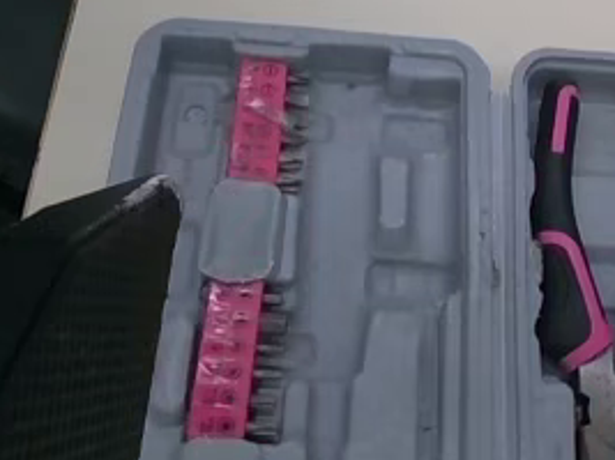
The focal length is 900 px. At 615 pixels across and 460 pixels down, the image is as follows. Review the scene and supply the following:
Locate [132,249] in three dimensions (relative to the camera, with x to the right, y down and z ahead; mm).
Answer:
(-17, 2, 89)

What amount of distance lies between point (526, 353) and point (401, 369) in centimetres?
3.7

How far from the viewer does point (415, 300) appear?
27.7 centimetres

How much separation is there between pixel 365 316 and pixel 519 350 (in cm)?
4.8

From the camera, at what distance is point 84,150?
306 millimetres

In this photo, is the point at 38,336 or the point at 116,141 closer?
the point at 38,336

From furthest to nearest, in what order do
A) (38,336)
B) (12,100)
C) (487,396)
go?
(12,100)
(487,396)
(38,336)

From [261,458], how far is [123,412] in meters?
0.171

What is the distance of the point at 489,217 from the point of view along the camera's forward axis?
0.277 meters

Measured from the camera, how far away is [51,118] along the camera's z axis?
31.1cm

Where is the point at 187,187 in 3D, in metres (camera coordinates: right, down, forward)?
(-0.038, -0.014, 0.294)

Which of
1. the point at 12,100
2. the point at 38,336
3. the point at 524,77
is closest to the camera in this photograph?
the point at 38,336

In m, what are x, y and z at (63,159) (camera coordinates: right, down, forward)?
(-0.080, -0.023, 0.305)

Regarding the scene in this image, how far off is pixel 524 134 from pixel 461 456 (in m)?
0.105

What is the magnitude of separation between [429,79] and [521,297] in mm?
80

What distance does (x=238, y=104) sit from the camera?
0.292m

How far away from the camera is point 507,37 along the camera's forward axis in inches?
12.62

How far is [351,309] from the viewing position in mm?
277

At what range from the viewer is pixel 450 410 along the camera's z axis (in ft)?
0.841

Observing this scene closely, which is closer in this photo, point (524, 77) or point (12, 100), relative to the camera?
point (524, 77)

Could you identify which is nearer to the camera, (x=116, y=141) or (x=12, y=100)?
(x=116, y=141)

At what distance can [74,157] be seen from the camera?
306 millimetres

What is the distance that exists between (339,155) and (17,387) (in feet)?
0.773
